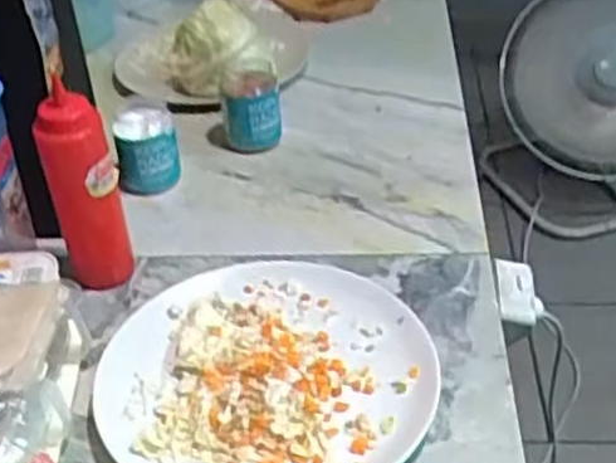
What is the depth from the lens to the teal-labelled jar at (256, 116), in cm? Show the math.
Opposite edges: (252, 70), (252, 153)
Physical size across the line of sight ≈ 9.4 cm
Apparent size = 153 - 70 = 83 px
Focal length ≈ 900 px
Distance from the camera = focal length × physical size / apparent size = 900 × 9.4 / 83 = 101.9 cm
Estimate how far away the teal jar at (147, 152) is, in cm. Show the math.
Opposite edges: (139, 98), (153, 195)
Physical size across the line of sight ≈ 10.4 cm
Apparent size = √((153 - 139)² + (195 - 98)²) = 98 px
Distance from the camera = focal length × physical size / apparent size = 900 × 10.4 / 98 = 95.5 cm
